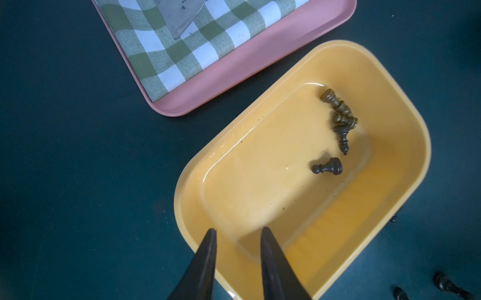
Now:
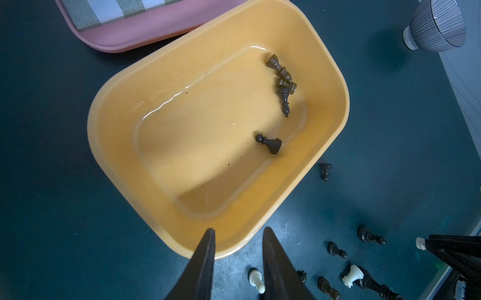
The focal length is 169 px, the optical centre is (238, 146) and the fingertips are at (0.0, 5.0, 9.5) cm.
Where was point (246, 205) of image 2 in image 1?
[304, 254]
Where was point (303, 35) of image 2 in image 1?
[367, 72]
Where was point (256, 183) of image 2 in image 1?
[312, 228]
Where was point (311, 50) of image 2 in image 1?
[377, 88]
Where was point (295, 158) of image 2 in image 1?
[358, 208]
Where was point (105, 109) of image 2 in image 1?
[185, 176]
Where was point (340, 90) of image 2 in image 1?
[415, 126]
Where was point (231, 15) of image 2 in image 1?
[293, 72]
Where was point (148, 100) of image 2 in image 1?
[212, 156]
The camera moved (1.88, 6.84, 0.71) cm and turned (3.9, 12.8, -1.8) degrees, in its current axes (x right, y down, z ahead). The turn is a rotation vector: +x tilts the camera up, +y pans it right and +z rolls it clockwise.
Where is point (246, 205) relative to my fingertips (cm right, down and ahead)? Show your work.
Same point in image 1: (304, 254)
Lens distortion: small
Without the rotation = (304, 254) rotated by (-3.9, -12.8, 1.8) degrees = (262, 265)
Shift in y = 265 − 205 = 60 px
Pixels from centre = 265 − 146 = 119 px
Depth = (focal length × move down − pixels from centre × move ahead) / shift = (169 × 6.84 − 119 × 0.71) / 60 = (1155.96 − 84.49) / 60 = 1071.47 / 60 = 17.9 cm
Right of the camera ≈ 0.9 cm
Down from the camera ≈ 5.9 cm
Offset = (right, down, depth) − fingertips = (0.9, 5.9, 17.9) − (0.0, 5.0, 9.5) = (0.9, 0.9, 8.4) cm
Is that point where the fingertips would close? no
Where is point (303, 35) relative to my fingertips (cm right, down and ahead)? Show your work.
Same point in image 1: (367, 72)
Lens distortion: small
Without the rotation = (367, 72) rotated by (-3.9, -12.8, 1.8) degrees = (315, 97)
Shift in y = 97 − 35 = 62 px
Pixels from centre = 97 − 146 = -49 px
Depth = (focal length × move down − pixels from centre × move ahead) / shift = (169 × 6.84 − (-49) × 0.71) / 62 = (1155.96 − (-34.79)) / 62 = 1190.75 / 62 = 19.2 cm
Right of the camera ≈ 7.4 cm
Down from the camera ≈ -11.9 cm
Offset = (right, down, depth) − fingertips = (7.4, -11.9, 19.2) − (0.0, 5.0, 9.5) = (7.4, -16.9, 9.7) cm
Is that point where the fingertips would close? no
